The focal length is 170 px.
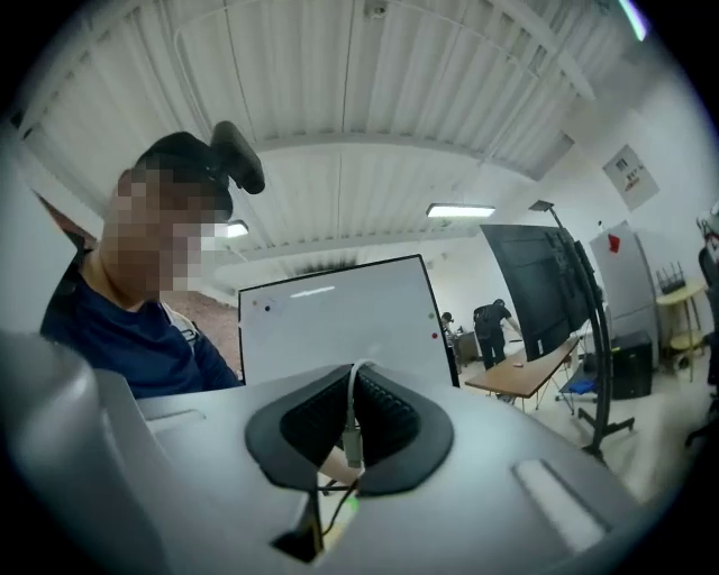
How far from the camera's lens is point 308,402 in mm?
65

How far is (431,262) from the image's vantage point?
4704 millimetres

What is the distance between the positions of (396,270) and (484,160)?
1861 millimetres

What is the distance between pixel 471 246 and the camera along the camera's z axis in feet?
10.889

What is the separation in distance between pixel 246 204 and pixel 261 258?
1134 millimetres

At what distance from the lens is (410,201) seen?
2.219 meters

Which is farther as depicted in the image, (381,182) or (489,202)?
(489,202)

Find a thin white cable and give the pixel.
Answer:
(351,404)

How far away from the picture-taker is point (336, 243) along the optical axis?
284.0 cm

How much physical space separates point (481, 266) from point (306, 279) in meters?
3.643

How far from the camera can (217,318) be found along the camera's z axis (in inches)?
120.20

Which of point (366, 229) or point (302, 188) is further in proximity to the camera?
point (366, 229)

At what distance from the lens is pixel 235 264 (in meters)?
2.576

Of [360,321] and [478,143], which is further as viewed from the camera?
[478,143]

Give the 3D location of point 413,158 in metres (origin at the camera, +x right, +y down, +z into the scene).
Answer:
(0.624, -1.335, 1.540)

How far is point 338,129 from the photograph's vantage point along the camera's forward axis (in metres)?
1.164

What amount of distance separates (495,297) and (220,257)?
5.144m

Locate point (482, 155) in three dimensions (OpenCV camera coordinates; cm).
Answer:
(147.7, -148.7, 142.9)
